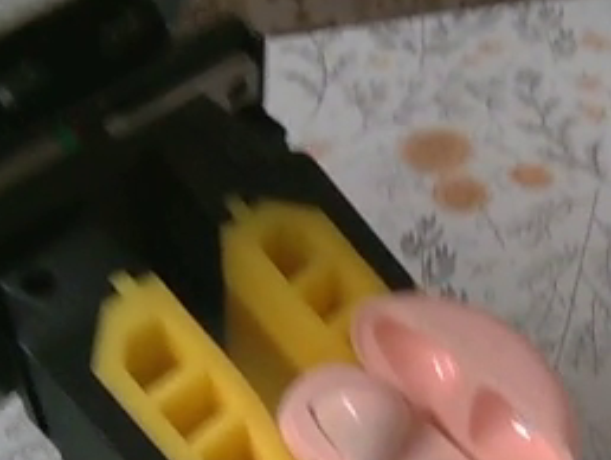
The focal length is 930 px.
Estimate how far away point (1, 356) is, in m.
0.18
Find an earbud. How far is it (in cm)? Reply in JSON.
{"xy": [363, 418], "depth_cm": 15.5}
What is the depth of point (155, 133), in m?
0.18
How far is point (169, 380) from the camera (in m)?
0.16
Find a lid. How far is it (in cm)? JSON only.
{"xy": [458, 363], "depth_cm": 16.2}
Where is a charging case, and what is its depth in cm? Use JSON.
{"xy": [484, 454], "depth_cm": 16.4}
